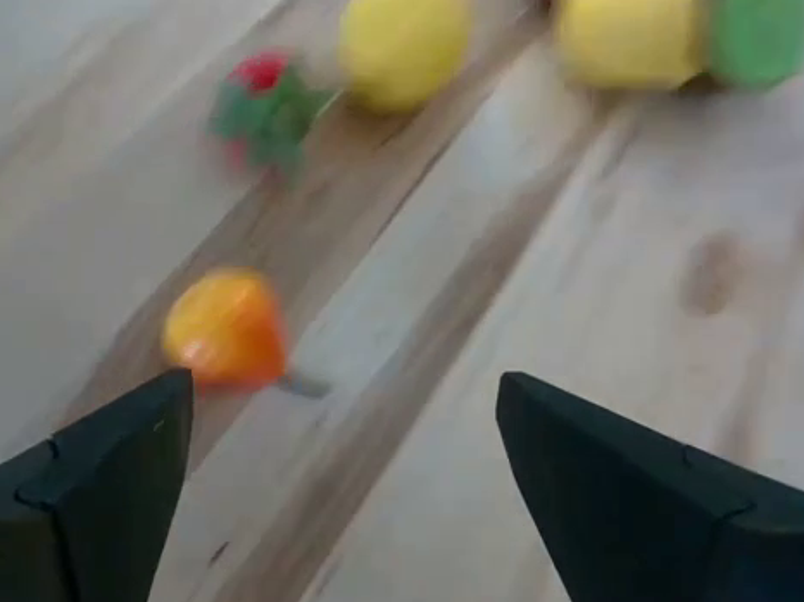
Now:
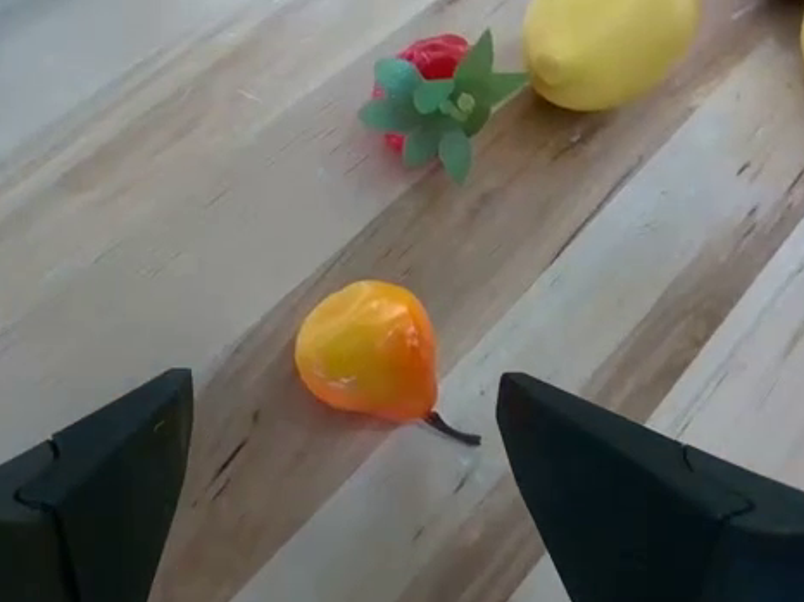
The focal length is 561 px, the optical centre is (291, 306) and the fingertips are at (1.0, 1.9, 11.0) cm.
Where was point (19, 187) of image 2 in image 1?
out of view
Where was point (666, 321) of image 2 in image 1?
[472, 273]
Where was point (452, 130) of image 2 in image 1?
[283, 137]
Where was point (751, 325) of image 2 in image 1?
[534, 267]
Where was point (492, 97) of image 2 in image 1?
[311, 108]
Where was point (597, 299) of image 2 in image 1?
[418, 260]
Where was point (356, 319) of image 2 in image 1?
[213, 308]
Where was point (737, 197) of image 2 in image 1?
[521, 168]
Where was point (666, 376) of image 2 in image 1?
[469, 321]
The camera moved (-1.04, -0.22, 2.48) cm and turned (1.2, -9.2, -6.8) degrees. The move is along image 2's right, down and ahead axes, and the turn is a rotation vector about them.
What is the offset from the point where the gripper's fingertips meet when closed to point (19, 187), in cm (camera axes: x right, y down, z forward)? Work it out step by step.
In image 1: out of view, so can't triangulate
Depth by eye ≈ 14.4 cm
Right of the camera = (x - centre x) × depth / focal length = (19 - 291) × 14.4 / 561 = -7.0 cm
Down from the camera = (y - centre y) × depth / focal length = (187 - 306) × 14.4 / 561 = -3.1 cm
Offset = (right, down, depth) - fingertips = (-7.0, -3.1, 14.4) - (1.0, 1.9, 11.0) = (-8.0, -5.0, 3.4) cm
Between the fingers? no
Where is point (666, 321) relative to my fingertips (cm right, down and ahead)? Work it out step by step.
In image 1: (472, 273)
Lens distortion: small
Without the rotation = (472, 273) rotated by (-1.2, 9.2, 6.8) degrees = (580, 312)
Parallax in x = 580 - 666 = -86 px
Pixels from centre = 580 - 291 = 289 px
Depth = (focal length × move right - pixels from centre × move ahead) / parallax = (561 × (-1.04) - 289 × 2.48) / (-86) = (-583.44 - 716.72) / (-86) = -1300.16 / (-86) = 15.1 cm
Right of the camera = (x - centre x) × depth / focal length = (666 - 291) × 15.1 / 561 = 10.1 cm
Down from the camera = (y - centre y) × depth / focal length = (321 - 306) × 15.1 / 561 = 0.4 cm
Offset = (right, down, depth) - fingertips = (10.1, 0.4, 15.1) - (1.0, 1.9, 11.0) = (9.1, -1.5, 4.1) cm
Between the fingers? no
